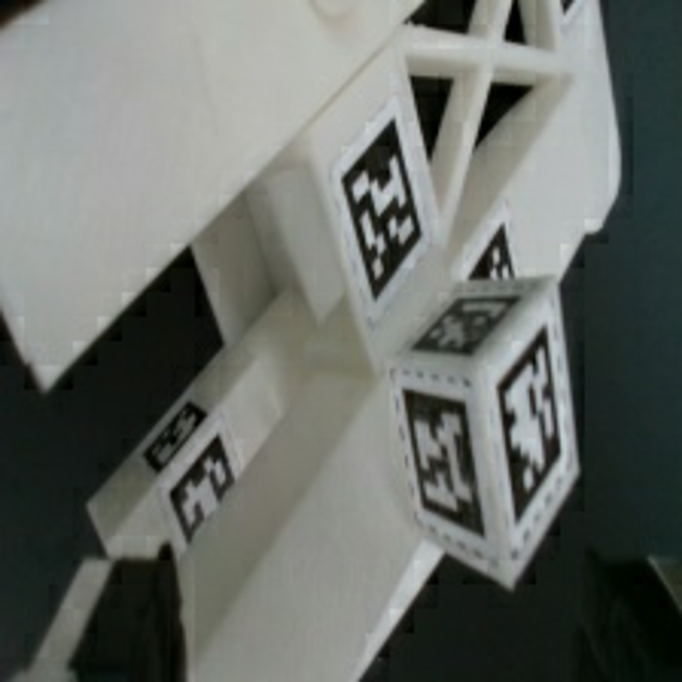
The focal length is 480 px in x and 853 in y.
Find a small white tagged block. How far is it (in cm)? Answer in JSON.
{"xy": [482, 397], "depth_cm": 9.5}
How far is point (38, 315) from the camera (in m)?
0.075
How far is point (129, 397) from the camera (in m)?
0.219
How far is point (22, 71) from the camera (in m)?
0.072
